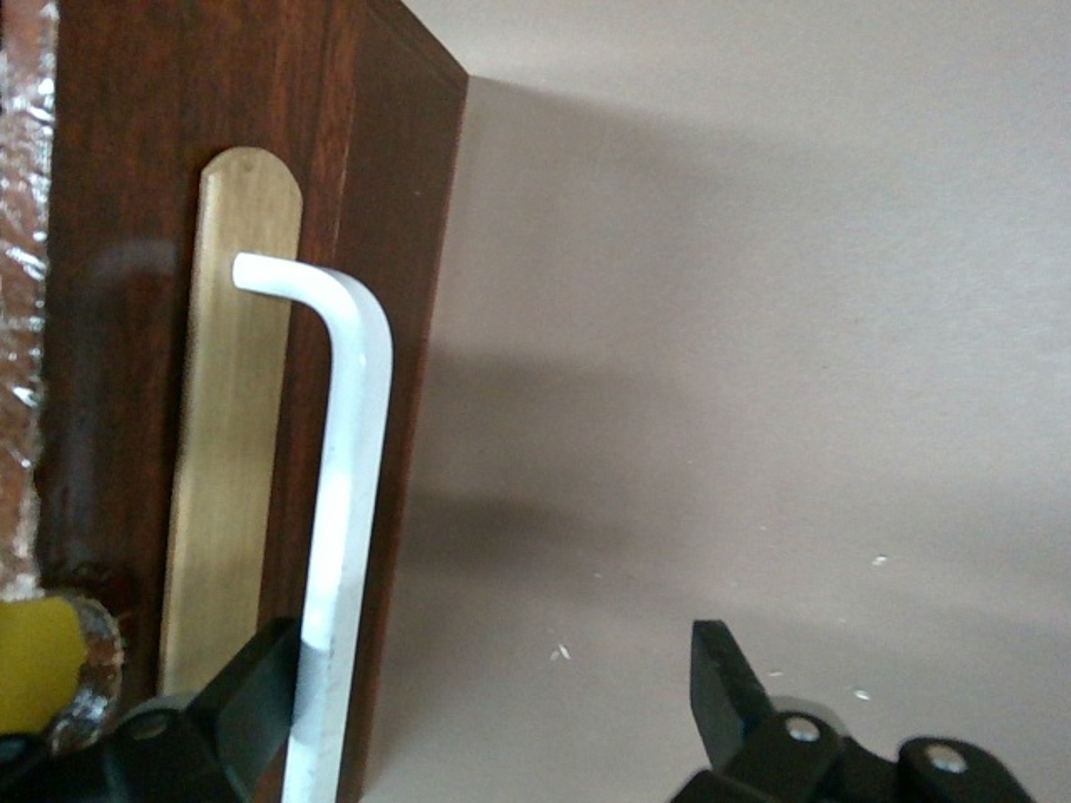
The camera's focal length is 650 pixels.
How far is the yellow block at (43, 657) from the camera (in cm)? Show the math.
Real size ≈ 2.3 cm
Endpoints: (43, 599), (43, 728)
Apparent size = 728 − 599 = 129 px
Distance from the camera = focal length × real size ÷ apparent size = 650 × 2.3 ÷ 129 = 11.6 cm
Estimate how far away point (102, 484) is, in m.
0.122
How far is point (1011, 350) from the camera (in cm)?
22.2
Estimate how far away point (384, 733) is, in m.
0.309
